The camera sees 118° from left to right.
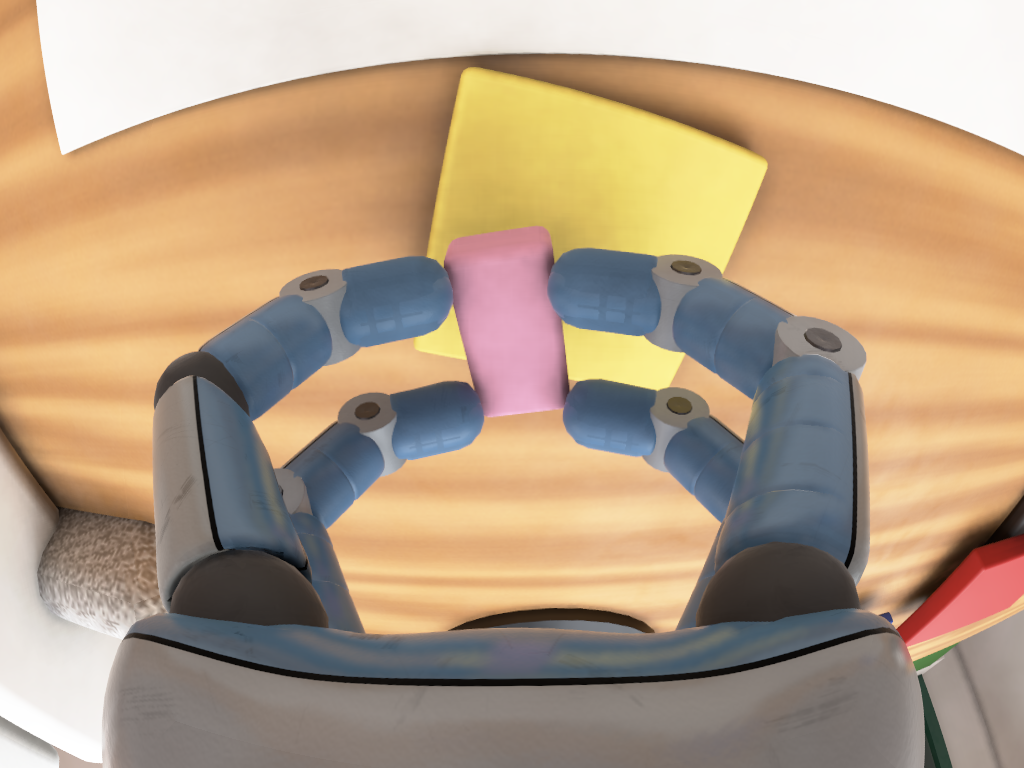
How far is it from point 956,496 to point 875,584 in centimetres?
12.1

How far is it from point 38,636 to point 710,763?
1.465 feet

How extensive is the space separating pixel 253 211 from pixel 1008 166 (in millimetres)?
326

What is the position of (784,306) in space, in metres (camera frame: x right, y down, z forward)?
(0.112, -0.032, 0.182)

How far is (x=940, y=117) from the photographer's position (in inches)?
4.81

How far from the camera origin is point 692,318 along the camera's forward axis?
3.59 inches

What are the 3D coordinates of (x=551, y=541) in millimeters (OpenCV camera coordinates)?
(22, 90, 274)

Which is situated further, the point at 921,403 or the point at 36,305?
the point at 921,403

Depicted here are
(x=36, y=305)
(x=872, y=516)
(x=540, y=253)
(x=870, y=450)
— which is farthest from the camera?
(x=872, y=516)

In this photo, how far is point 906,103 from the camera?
0.400 ft

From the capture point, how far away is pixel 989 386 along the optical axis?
8.20 inches

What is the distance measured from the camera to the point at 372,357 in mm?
197

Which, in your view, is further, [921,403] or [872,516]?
[872,516]

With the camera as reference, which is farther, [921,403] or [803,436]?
[921,403]

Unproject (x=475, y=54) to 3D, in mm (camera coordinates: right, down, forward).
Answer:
(-11, -98, 126)

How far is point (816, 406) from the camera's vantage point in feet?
0.20

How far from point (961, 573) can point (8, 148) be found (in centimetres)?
72.6

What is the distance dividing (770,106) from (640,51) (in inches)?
1.99

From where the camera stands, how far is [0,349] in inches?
7.41

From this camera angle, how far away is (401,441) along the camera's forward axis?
122mm

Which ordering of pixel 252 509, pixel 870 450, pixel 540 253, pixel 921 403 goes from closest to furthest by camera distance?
pixel 252 509, pixel 540 253, pixel 921 403, pixel 870 450

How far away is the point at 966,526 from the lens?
12.04 inches

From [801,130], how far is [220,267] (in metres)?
0.22
